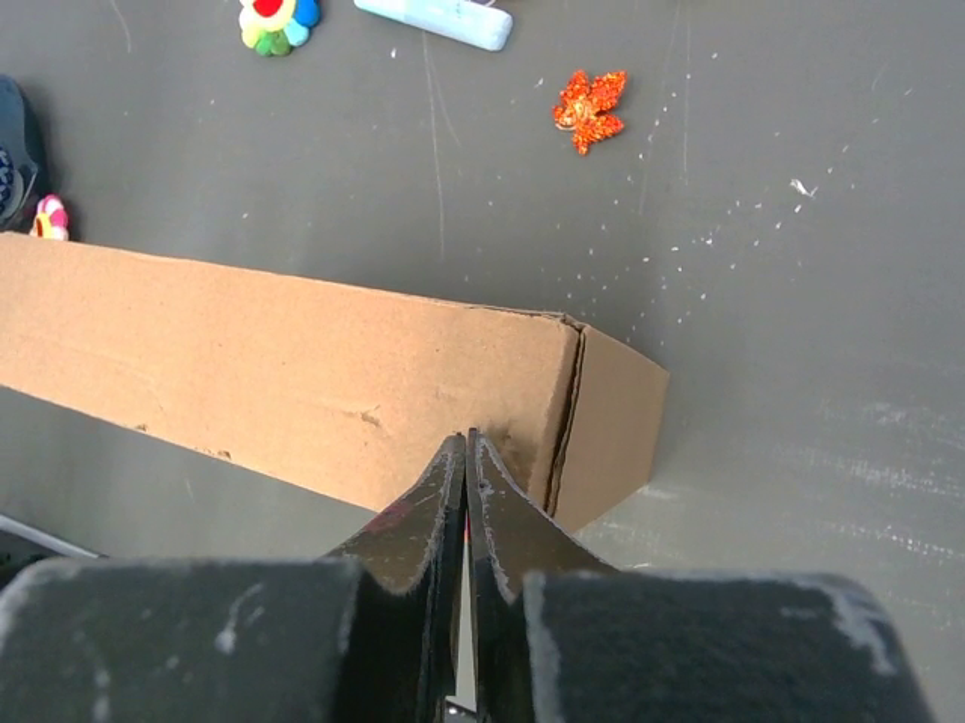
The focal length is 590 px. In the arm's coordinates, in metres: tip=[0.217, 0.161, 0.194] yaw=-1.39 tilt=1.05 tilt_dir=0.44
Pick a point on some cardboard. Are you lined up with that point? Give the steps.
Cardboard: pixel (326, 387)
Spot straight below the gripper: (613, 441)
Error right in the image ≈ -0.046 m
Error up in the image ≈ 0.017 m
Image right, in the arm's axes = (cos(yaw), sin(yaw)) = (cos(-1.39), sin(-1.39)) = (0.180, -0.984)
Image up, in the arm's axes = (-sin(yaw), cos(yaw)) = (0.984, 0.180)
Move = error right * image right + error up * image up = -0.046 * (0.180, -0.984) + 0.017 * (0.984, 0.180) = (0.008, 0.048) m
Goal = tip + move = (0.217, 0.161) + (0.008, 0.048) = (0.225, 0.209) m
Distance to move = sqrt(0.008^2 + 0.048^2) = 0.049 m
Lined up (within 0.02 m)? 0.049 >= 0.02, so no
